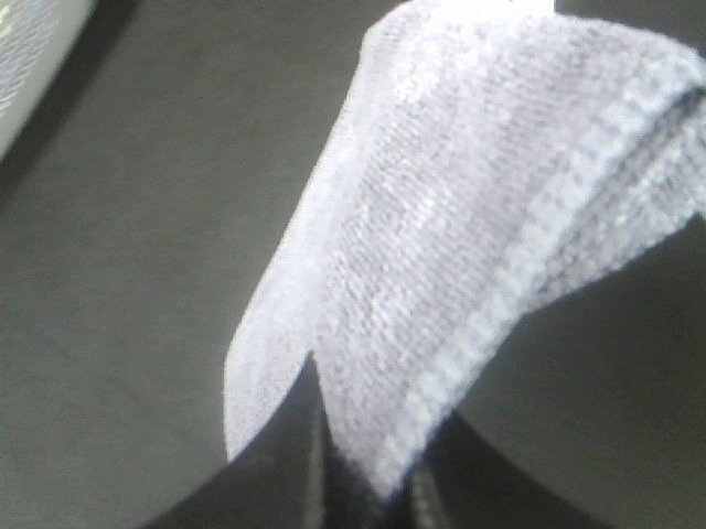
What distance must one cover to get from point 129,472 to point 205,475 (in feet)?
0.19

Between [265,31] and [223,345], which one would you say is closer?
[223,345]

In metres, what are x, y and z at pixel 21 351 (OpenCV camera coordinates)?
(-0.265, 0.084, 0.446)

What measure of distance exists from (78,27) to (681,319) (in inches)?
21.19

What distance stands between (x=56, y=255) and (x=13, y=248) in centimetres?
4.4

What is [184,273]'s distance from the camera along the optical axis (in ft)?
1.41

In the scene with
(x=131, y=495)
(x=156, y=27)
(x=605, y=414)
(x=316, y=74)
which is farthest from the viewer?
(x=156, y=27)

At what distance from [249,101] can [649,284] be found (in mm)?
323

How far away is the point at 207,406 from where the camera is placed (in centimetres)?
39.9

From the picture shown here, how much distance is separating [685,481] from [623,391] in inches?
2.29

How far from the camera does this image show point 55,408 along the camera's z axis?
42.6 centimetres

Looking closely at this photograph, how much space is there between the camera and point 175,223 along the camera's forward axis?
442 mm

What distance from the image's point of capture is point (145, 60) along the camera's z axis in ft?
1.60

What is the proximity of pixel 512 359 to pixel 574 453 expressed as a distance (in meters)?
0.07

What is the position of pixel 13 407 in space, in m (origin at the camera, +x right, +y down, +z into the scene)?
(-0.265, 0.126, 0.434)

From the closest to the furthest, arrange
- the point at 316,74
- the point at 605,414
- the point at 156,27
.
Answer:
the point at 605,414 → the point at 316,74 → the point at 156,27

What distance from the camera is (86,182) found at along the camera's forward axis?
47.2cm

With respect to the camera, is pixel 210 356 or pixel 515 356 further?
pixel 210 356

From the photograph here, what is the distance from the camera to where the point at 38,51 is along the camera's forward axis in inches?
18.87

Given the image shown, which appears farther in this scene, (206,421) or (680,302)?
(206,421)

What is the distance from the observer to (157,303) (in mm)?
429

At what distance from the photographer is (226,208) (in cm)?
43.5

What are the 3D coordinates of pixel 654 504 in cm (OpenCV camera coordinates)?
(17.7, 15.2, 32.7)
